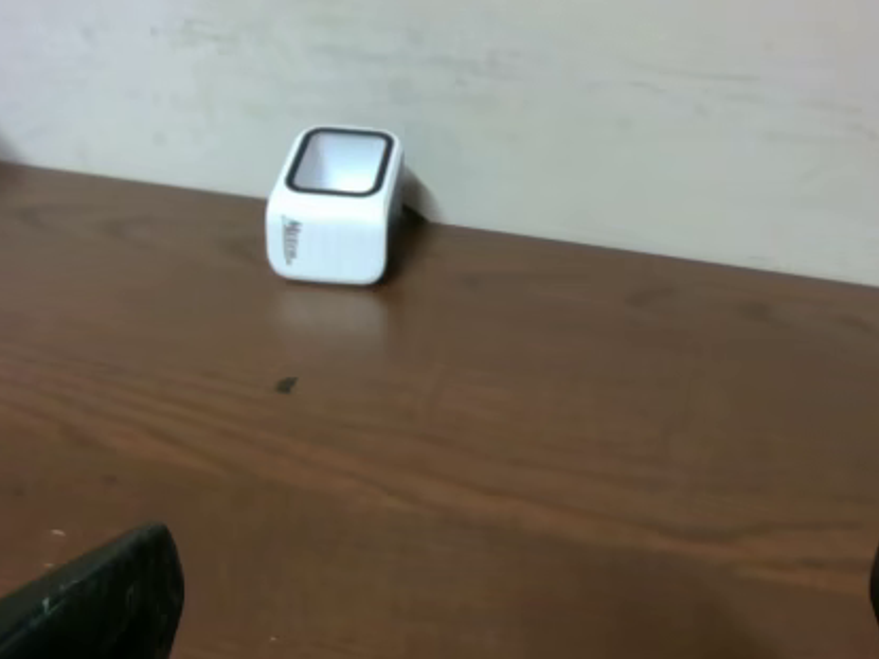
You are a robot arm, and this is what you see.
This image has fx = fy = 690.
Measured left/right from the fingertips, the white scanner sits 13 cm to the left.
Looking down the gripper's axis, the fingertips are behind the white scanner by 42 cm.
